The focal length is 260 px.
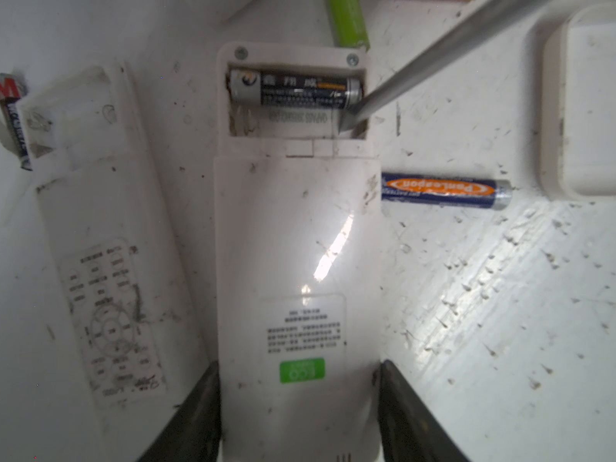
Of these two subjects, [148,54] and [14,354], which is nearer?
[148,54]

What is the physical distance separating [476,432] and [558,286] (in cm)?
5.8

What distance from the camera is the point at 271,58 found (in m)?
0.08

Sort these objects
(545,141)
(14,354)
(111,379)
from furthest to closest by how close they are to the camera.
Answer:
1. (14,354)
2. (111,379)
3. (545,141)

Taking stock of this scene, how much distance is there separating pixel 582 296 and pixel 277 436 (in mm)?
109

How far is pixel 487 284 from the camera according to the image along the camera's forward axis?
9.5cm

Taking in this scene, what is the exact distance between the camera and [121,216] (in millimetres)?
99

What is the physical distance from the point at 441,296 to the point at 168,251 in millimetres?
106

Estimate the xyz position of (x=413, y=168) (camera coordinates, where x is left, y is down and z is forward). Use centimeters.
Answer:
(-3.8, -2.2, 9.6)

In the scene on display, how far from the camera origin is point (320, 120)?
0.284ft

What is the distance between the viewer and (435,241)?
97mm

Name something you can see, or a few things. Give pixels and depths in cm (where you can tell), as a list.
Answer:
- remote control (293, 247)
- black battery (295, 92): 8.1 cm

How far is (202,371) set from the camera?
10.6 centimetres

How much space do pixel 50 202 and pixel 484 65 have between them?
0.573 ft

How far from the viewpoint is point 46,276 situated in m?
0.13

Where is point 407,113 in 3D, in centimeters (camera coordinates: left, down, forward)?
(-3.6, -4.0, 9.4)

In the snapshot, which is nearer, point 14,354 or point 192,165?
point 192,165

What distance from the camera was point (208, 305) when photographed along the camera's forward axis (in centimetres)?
11.5
